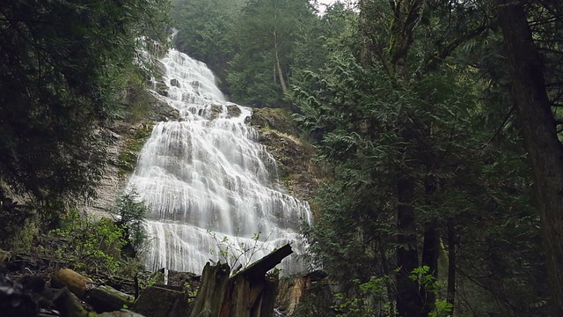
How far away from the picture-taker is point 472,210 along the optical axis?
585 centimetres

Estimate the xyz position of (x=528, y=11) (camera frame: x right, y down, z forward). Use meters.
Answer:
(3.34, -1.98, 5.80)

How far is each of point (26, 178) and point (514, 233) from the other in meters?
6.64

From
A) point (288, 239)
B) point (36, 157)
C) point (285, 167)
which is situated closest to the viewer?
point (36, 157)

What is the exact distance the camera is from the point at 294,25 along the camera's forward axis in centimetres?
3180

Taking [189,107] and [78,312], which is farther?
[189,107]

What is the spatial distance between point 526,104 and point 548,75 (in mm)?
1795

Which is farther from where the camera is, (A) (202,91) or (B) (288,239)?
(A) (202,91)

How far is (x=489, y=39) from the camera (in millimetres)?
7680

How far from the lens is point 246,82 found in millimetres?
31906

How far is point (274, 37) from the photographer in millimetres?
31609

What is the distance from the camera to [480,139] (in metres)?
6.29

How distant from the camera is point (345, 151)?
7211 mm

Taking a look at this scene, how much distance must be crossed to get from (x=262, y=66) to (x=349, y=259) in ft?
83.6

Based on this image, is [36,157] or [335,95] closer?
[36,157]

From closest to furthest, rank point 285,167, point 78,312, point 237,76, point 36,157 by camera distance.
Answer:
point 78,312 < point 36,157 < point 285,167 < point 237,76

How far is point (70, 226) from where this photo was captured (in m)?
8.30

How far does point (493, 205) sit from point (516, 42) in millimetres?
2261

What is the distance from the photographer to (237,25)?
118ft

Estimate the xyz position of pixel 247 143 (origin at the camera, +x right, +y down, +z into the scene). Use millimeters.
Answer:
(-1814, -777, 22938)

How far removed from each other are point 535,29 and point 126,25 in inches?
260

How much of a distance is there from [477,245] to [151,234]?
1063 cm

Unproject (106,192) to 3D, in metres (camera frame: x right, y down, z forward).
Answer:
(-6.75, 1.31, 16.55)
